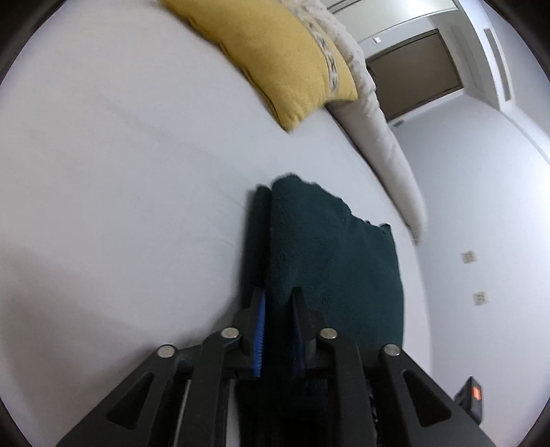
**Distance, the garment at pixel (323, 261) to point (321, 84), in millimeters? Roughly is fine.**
322 millimetres.

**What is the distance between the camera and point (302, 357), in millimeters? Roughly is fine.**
68 millimetres.

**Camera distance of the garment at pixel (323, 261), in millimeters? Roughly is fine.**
142 millimetres.

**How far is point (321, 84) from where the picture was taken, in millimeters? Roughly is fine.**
291 millimetres.

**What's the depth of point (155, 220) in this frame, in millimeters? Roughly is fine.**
100 millimetres.

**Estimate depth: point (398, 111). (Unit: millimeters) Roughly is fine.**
2029 millimetres.

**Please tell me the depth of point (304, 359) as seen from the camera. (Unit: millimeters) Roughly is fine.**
67 millimetres.

